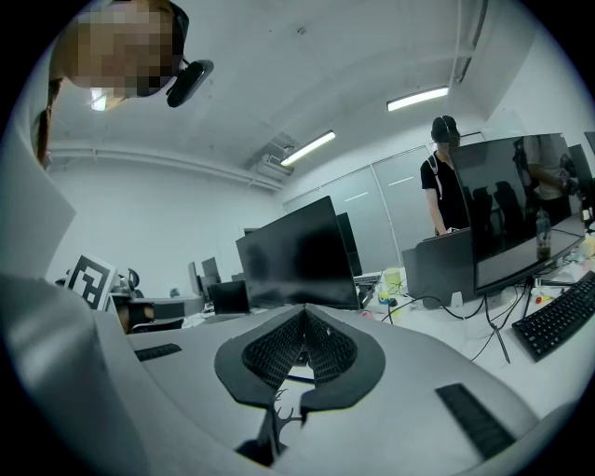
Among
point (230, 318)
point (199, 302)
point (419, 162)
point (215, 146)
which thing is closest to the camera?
point (199, 302)

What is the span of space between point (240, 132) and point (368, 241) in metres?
3.311

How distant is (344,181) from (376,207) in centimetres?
86.4

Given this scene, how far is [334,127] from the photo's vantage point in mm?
2652

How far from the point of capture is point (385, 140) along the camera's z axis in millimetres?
2126

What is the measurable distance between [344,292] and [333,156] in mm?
3208

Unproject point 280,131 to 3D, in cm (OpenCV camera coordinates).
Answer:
(-37.0, -221.3, 251.2)

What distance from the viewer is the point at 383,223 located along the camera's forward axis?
2403 mm

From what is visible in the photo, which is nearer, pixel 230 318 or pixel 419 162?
pixel 230 318

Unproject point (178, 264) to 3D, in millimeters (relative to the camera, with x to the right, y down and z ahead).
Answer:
(-1833, 401, 1791)

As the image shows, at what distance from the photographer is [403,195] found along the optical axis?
2122 mm

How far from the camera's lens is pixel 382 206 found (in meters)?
2.377

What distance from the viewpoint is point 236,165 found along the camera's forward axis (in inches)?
124.52

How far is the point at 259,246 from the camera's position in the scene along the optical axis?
2.050 feet

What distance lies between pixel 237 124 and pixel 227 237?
2.123 meters

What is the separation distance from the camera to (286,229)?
50.9 centimetres

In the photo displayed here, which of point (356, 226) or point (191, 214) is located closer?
point (191, 214)

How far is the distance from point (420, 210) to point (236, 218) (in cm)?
358.0

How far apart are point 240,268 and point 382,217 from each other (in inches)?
114.52

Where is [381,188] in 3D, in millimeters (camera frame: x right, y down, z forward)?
(1598, -949, 2349)

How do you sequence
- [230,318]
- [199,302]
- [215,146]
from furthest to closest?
[215,146] > [230,318] > [199,302]

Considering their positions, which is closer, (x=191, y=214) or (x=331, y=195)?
(x=191, y=214)

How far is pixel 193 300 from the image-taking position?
15.6cm
